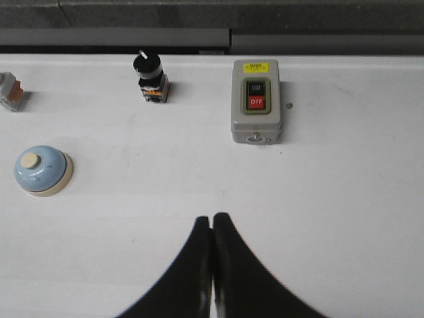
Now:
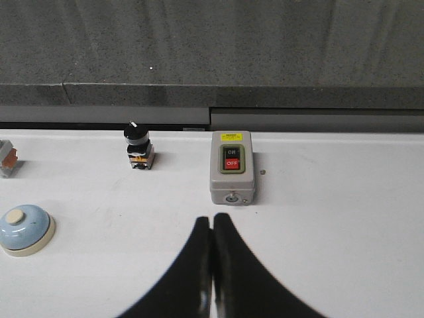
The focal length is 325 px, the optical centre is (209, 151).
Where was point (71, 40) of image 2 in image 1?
out of view
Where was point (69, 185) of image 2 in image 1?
[82, 121]
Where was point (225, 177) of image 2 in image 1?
[248, 118]
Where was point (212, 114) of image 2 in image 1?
[233, 36]
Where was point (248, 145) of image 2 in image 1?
[275, 79]
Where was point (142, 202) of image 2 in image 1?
[159, 140]
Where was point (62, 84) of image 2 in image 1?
[58, 5]
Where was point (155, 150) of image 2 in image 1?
[169, 80]
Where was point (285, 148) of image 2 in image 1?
[316, 77]
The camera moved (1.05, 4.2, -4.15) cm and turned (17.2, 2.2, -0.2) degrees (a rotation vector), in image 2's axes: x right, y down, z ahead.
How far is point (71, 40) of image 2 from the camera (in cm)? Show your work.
Match in image 1: out of view, so can't triangulate
Depth ≈ 60.6 cm
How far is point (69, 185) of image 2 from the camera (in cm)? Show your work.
Match in image 1: (82, 121)
Lens distortion: small
Corrected for the turn = (82, 121) rotated by (-17.2, -2.2, 0.2) degrees = (65, 219)
Disparity in y = 219 − 185 = 34 px
Pixels from centre = 219 − 151 = 68 px
Depth = (focal length × move down − pixels from centre × move ahead) ÷ disparity = (325 × 4.2 − 68 × (-4.15)) ÷ 34 = (1365 − (-282.2)) ÷ 34 = 1647.2 ÷ 34 = 48.4 cm
